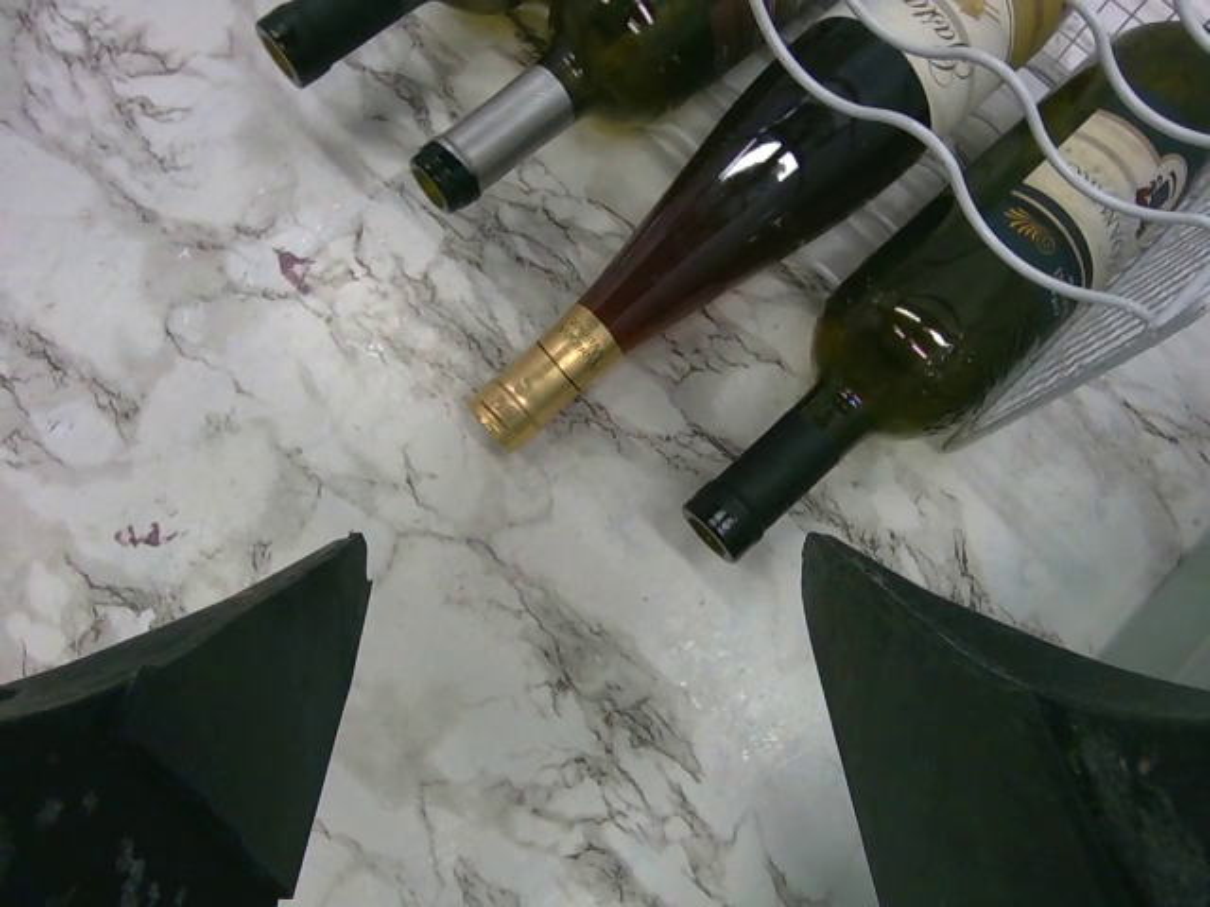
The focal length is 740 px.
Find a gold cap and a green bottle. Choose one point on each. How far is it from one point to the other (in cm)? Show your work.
Gold cap: pixel (577, 350), depth ≈ 29.7 cm
Green bottle: pixel (628, 61), depth ≈ 30.7 cm
Offset in the image plane ≈ 12.4 cm
Depth offset = 30.7 - 29.7 = 1.0 cm
Straight-line distance = sqrt(offset in the image plane^2 + depth offset^2) = sqrt(12.4^2 + 1.0^2) = 12.4 cm
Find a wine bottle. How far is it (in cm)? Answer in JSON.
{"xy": [934, 320], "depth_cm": 27.5}
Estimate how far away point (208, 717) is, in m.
0.091
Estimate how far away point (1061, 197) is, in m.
0.274
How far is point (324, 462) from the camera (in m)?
0.321
